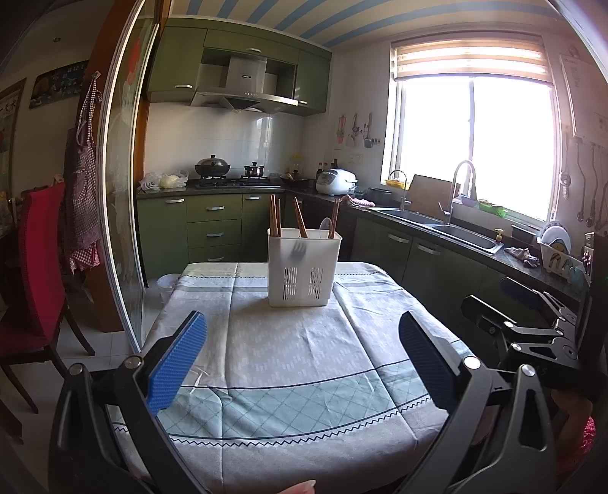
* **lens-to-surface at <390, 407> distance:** 0.26m.
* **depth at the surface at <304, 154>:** 2.48m.
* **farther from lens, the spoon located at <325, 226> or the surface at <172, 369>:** The spoon located at <325, 226>.
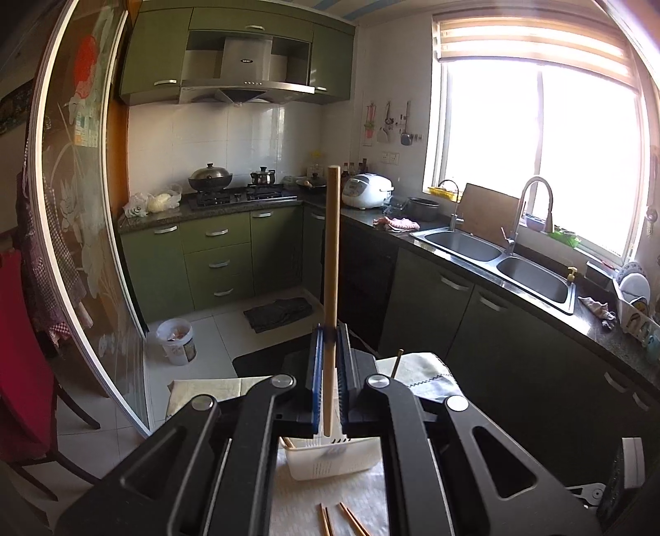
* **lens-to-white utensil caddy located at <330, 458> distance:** 0.24m.
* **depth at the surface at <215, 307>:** 1.73m.
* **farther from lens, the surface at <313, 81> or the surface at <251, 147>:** The surface at <251, 147>.
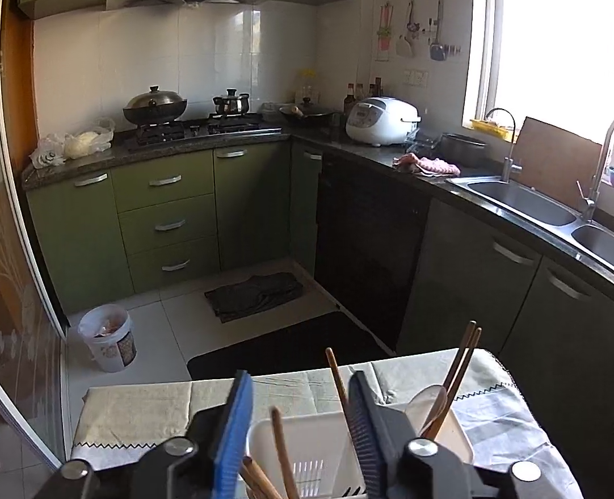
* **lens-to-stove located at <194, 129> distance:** 1.64m.
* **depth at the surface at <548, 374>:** 0.73m.
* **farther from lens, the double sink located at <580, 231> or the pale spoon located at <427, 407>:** The double sink.
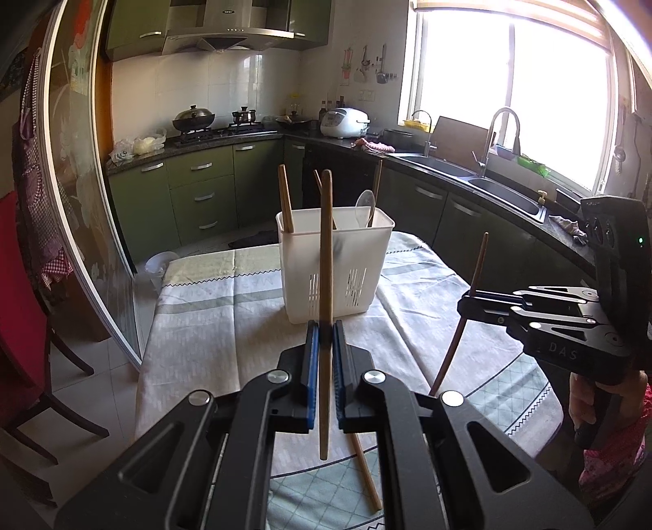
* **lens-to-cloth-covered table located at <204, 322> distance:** 0.35m.
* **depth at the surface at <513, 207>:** 0.72m.
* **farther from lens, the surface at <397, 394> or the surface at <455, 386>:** The surface at <455, 386>.
